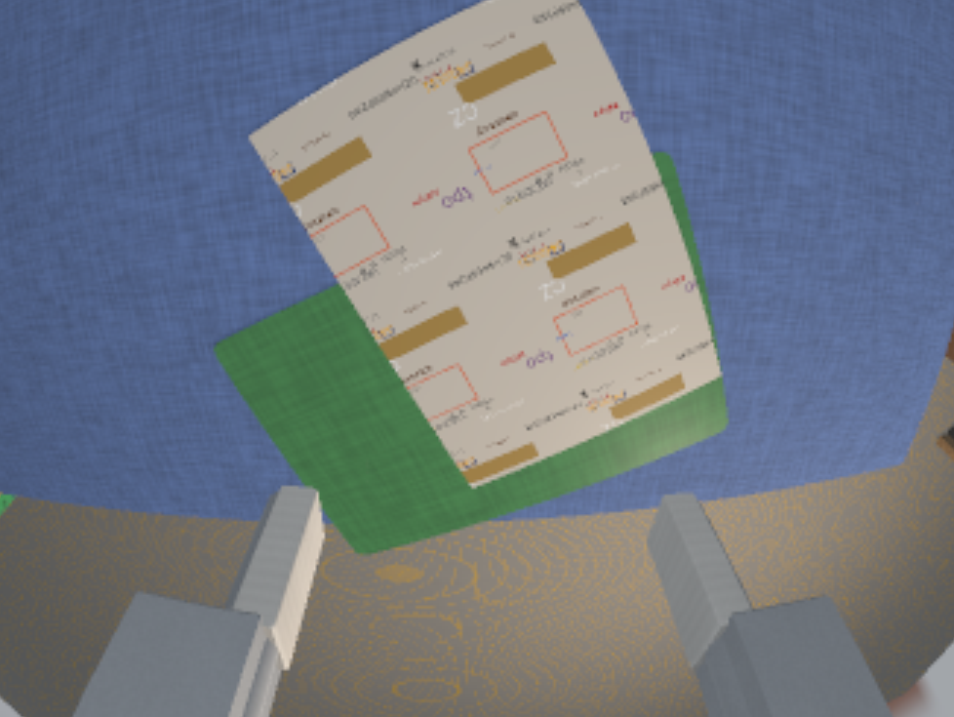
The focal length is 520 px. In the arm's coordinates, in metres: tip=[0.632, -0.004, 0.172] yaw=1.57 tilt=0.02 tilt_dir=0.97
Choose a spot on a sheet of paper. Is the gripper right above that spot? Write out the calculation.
Sheet of paper: at (501, 229)
Where the gripper would land: (457, 227)
Offset right in the picture ≈ 0.027 m
Offset up in the picture ≈ 0.000 m
Picture right, in the arm's axes = (cos(yaw), sin(yaw)) = (cos(1.57), sin(1.57)) = (0.001, 1.000)
Picture up, in the arm's axes = (-sin(yaw), cos(yaw)) = (-1.000, 0.001)
Move = offset right × picture right + offset up × picture up = 0.027 × (0.001, 1.000) + 0.000 × (-1.000, 0.001) = (0.000, 0.027) m
Target = tip + move = (0.632, -0.004) + (0.000, 0.027) = (0.632, 0.023) m
Length of the move = √(0.000² + 0.027²) = 0.027 m
Lined up (within 0.02 m)? 0.027 ≥ 0.02, so no
